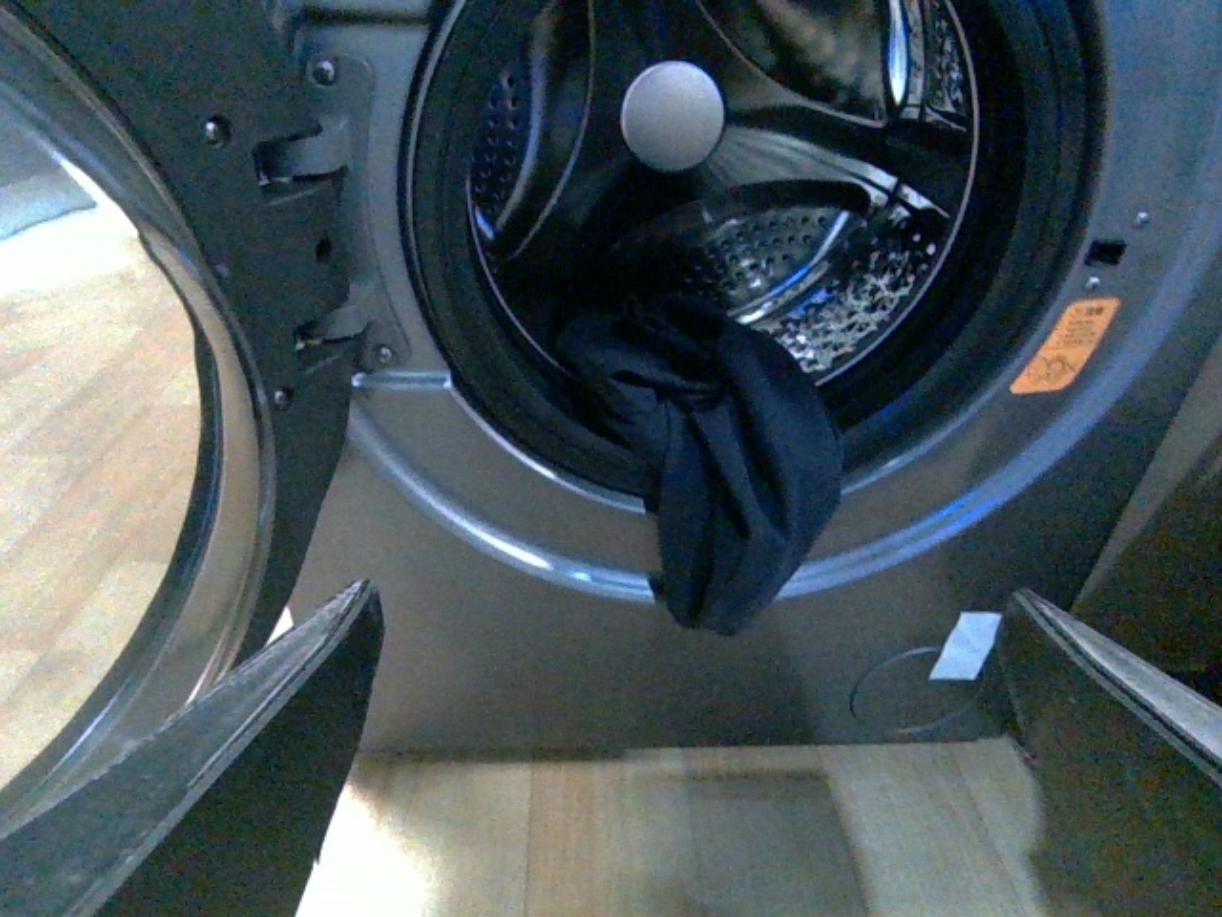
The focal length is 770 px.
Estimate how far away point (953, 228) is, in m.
0.495
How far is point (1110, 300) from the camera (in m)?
0.430
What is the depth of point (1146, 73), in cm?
36.2
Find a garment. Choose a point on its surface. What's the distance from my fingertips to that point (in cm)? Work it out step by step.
Where the fingertips would meet: pixel (687, 608), depth ≈ 10.2 cm
Garment: pixel (728, 425), depth ≈ 51.8 cm
Forward = object depth − fingertip depth = 51.8 − 10.2 = 41.6 cm
Right of the fingertips ≈ 7.0 cm
Down from the fingertips ≈ -4.9 cm
Straight-line distance = √(forward² + right² + down²) = √(41.6² + 7.0² + (-4.9)²) = 42.5 cm
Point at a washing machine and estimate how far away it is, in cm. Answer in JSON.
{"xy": [243, 134], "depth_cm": 30.0}
